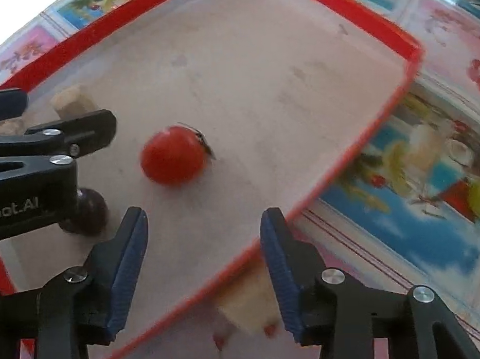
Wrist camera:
<question>is the red tomato seen at x=175, y=155 over 8 centimeters wide
Yes or no?</question>
<answer>No.</answer>
<question>Guess how far the red tomato seen at x=175, y=155 is from the lens. Use centimeters. Digits only.</question>
<answer>15.7</answer>
